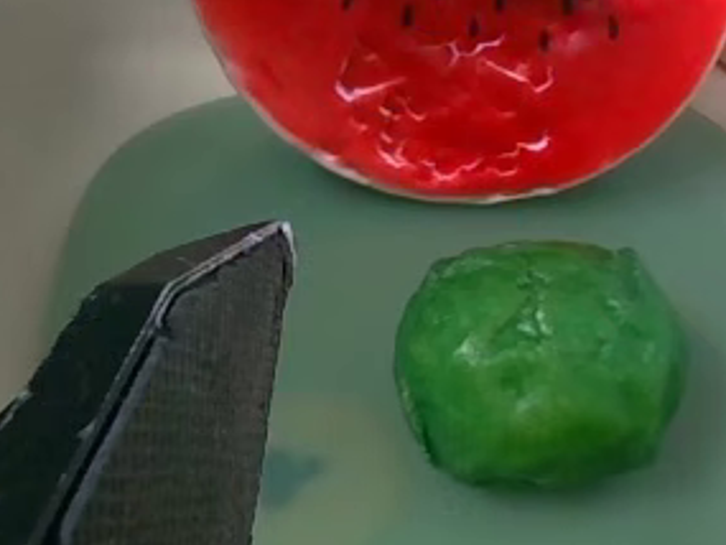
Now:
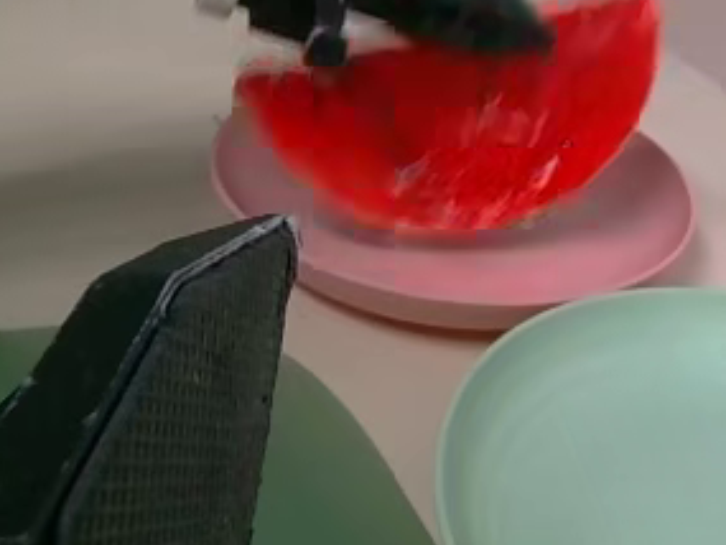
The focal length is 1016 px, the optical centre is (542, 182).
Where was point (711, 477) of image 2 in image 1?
out of view
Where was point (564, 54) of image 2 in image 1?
moved
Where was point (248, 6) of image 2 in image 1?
moved
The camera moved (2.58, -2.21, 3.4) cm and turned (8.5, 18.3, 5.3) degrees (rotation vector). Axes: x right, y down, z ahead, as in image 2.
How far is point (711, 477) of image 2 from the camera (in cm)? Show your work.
In image 1: out of view, so can't triangulate
Estimated depth ≈ 30.3 cm
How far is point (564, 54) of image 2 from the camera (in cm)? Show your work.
In image 1: it moved, so can't triangulate
Estimated depth ≈ 37.3 cm
